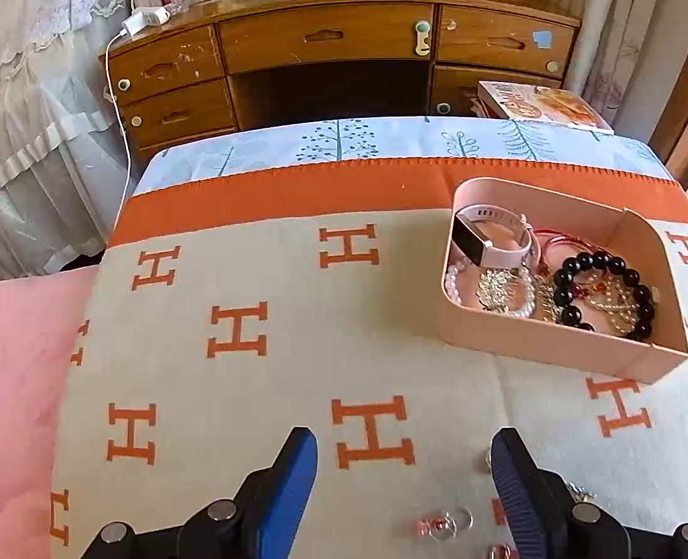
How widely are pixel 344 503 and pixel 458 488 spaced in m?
0.068

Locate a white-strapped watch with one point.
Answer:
(489, 237)

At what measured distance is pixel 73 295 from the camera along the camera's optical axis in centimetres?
50.9

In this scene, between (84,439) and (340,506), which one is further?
(84,439)

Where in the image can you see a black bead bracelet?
(601, 290)

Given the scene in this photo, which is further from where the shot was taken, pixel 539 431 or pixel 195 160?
pixel 195 160

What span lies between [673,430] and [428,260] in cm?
23.3

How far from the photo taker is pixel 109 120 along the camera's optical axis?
0.933 m

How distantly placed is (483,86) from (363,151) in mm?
476

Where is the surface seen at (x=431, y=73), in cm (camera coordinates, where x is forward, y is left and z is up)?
(84.5, -19.3, 51.9)

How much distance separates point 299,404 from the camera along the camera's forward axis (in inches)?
9.26

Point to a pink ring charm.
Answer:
(445, 522)

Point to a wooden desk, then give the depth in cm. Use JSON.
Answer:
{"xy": [338, 52], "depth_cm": 80.9}

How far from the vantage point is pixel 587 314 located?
0.250m

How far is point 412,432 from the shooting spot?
217 mm

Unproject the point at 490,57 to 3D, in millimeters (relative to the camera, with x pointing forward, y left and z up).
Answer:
(775, -322, 554)

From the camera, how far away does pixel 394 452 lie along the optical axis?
211 millimetres

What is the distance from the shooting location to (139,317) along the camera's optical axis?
292 mm

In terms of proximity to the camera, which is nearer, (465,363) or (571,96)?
(465,363)

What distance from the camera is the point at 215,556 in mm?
59

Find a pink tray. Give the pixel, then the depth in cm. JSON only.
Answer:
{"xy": [552, 341], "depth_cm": 21.1}

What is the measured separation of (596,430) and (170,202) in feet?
1.412
